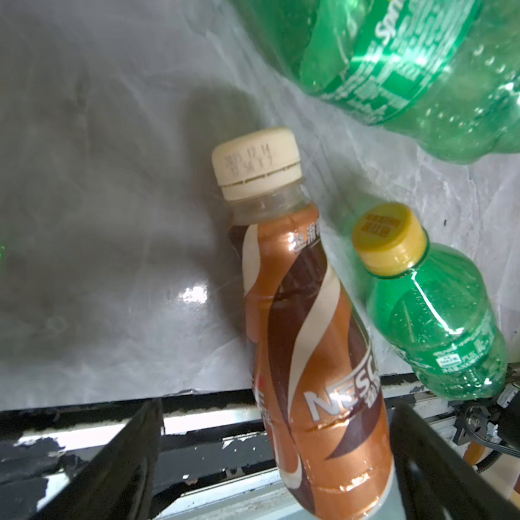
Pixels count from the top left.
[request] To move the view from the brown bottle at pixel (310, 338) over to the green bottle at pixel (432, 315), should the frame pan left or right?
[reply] Right
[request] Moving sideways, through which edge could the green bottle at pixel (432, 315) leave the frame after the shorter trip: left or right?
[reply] Right
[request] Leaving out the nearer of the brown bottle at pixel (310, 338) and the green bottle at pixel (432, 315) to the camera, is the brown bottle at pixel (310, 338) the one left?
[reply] No
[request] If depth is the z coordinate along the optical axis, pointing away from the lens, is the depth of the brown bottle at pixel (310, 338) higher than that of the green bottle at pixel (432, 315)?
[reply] No
